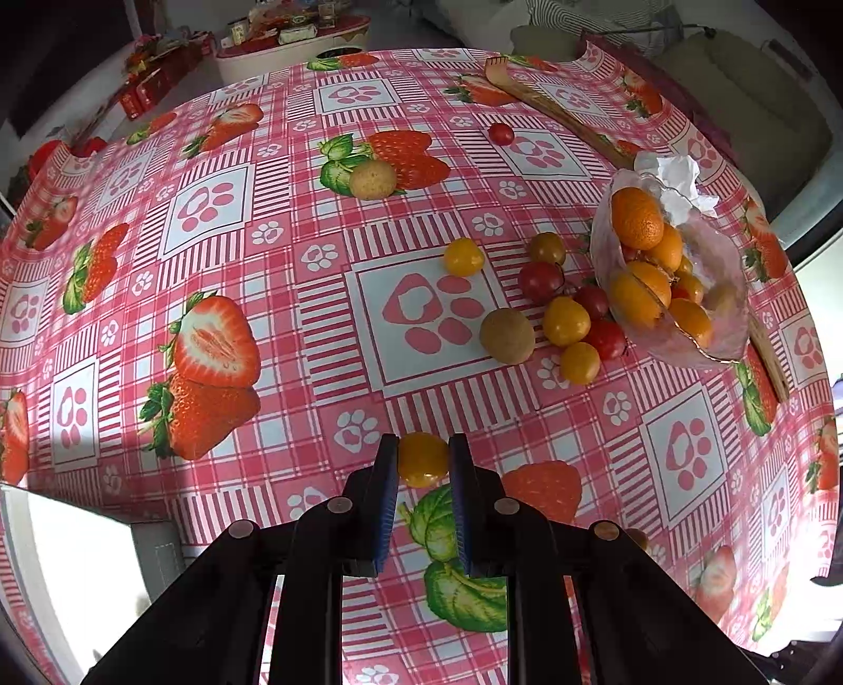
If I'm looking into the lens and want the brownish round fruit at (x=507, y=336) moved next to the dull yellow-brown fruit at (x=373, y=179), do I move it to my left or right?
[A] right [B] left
[A] right
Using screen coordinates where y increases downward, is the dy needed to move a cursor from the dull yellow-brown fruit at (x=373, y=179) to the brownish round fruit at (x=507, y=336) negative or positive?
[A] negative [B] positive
[B] positive
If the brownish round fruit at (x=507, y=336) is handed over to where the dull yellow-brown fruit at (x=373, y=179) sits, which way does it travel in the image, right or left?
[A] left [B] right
[A] left
